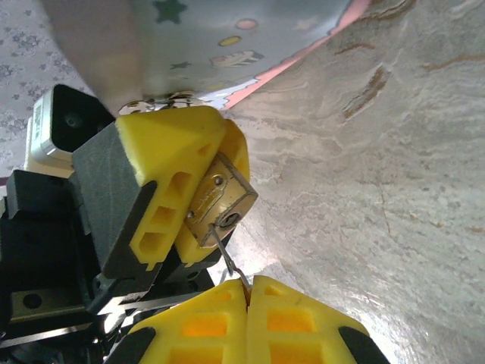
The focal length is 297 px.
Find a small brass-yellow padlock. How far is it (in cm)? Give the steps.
Pixel: (220, 200)
Opposite edges: (192, 235), (239, 173)
Size in the image = √((239 - 192)² + (235 - 173)²) = 78 px
Physical size ≈ 3.0 cm
Distance from the camera = focal length × physical size / size in the image = 297 × 3.0 / 78 = 11.4 cm
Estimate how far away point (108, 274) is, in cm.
10.3
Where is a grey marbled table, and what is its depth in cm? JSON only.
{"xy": [379, 190], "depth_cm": 10.3}
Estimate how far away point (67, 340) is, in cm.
13.9
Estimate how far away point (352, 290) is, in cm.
13.1
